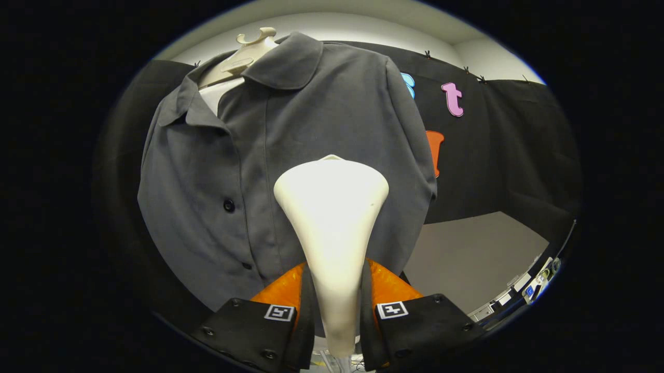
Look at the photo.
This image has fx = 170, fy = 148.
### I'd like the distance from the camera to the dark grey button-up shirt seen at x=248, y=171. (Unit: m) Round it. Digits only.
0.15

### depth of pixel x=417, y=212 relative to the white garment steamer seen at x=332, y=207, how much more
(Unit: m) Round it. Digits only.
0.05

### Please determine whether pixel x=230, y=243 is closer to the camera than pixel x=423, y=275. Answer yes or no.
Yes

### I want to know how far pixel x=464, y=169 is from the camera. (Unit: m) Round it. Digits only.
0.91

